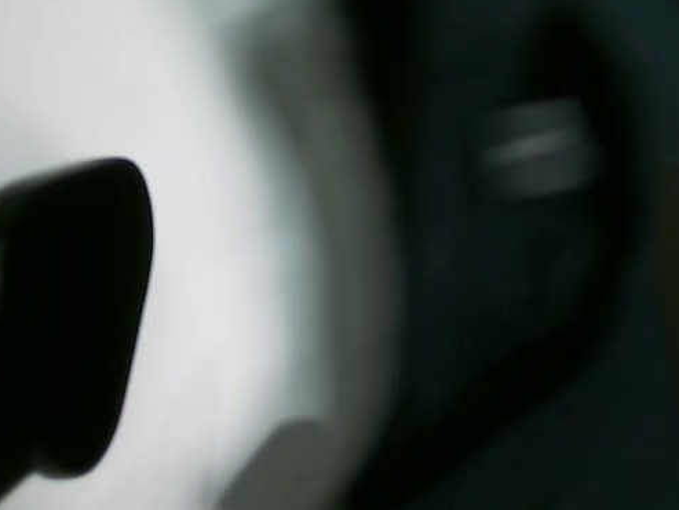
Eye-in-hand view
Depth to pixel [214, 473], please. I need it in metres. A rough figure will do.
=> 0.17
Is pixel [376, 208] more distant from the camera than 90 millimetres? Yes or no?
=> yes
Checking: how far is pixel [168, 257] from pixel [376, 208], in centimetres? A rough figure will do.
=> 5
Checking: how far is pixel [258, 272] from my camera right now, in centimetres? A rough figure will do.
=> 19
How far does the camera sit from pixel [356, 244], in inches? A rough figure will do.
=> 8
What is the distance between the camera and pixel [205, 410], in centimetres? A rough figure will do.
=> 18
